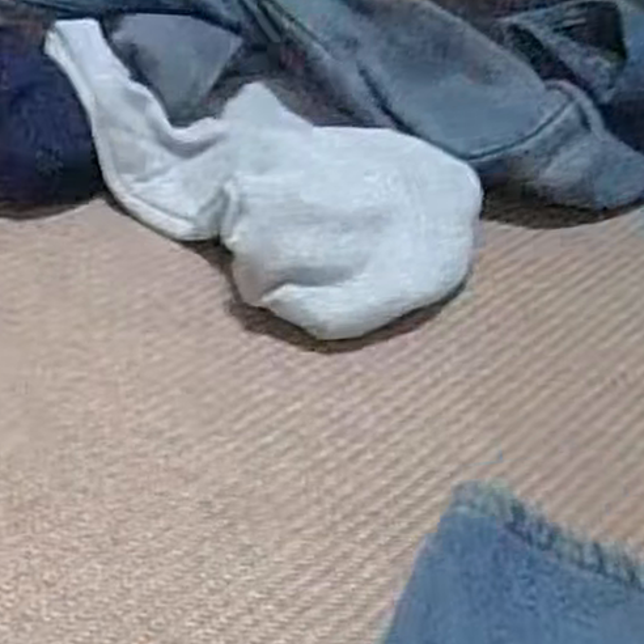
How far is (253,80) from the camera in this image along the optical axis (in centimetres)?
75.8

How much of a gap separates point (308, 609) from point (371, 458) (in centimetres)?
10.2

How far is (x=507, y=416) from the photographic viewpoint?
580 millimetres

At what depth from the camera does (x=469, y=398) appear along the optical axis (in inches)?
23.10

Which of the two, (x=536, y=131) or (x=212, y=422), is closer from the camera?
(x=212, y=422)

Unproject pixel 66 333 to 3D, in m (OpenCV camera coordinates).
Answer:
(-0.150, 0.006, 0.589)

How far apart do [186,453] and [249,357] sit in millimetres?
82

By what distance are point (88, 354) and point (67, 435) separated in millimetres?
62

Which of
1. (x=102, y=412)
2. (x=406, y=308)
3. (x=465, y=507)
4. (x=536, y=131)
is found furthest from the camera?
(x=536, y=131)

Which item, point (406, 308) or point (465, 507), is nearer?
point (465, 507)

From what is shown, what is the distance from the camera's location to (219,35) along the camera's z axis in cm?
72.6

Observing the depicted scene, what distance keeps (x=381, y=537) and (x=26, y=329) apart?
0.24 m

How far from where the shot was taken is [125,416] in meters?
0.54

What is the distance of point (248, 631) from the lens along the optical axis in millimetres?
459

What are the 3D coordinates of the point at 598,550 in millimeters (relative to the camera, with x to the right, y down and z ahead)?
(137, 113, 497)

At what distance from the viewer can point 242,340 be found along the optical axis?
1.963ft

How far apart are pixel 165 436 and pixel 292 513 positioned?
0.08 m

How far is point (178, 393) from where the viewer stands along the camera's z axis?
560 mm

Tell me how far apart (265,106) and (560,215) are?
0.23 metres

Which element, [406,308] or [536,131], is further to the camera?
[536,131]

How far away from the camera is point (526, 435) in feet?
1.88

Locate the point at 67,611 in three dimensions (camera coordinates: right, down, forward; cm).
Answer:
(-11.5, 13.1, 45.6)

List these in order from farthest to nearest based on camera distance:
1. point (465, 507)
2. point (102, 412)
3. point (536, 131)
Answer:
1. point (536, 131)
2. point (102, 412)
3. point (465, 507)
